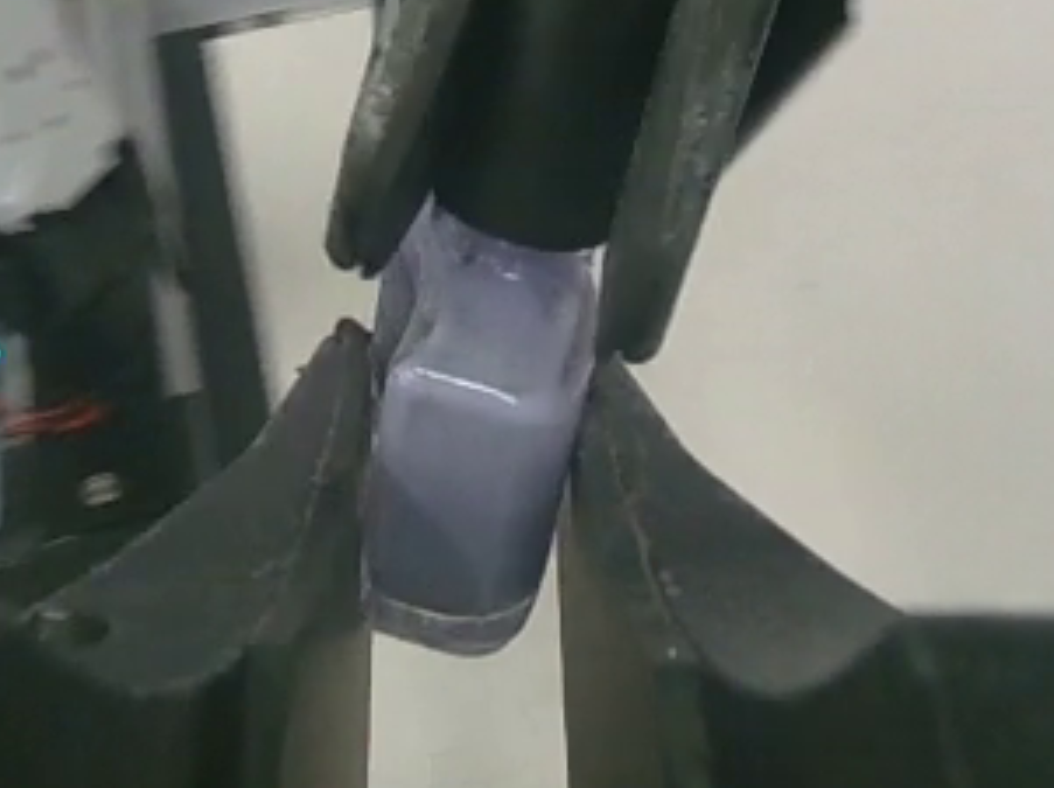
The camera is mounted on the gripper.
1. Give the true size of the likely slippery purple bottle seen at column 477, row 320 along its longest axis. Answer in a sentence.
Taking its longest dimension, the likely slippery purple bottle seen at column 477, row 320 measures about 35 mm.
2. Would you mind estimating how wide the likely slippery purple bottle seen at column 477, row 320 is? Answer in a sentence.
The physical width of the likely slippery purple bottle seen at column 477, row 320 comes out to 15 mm.
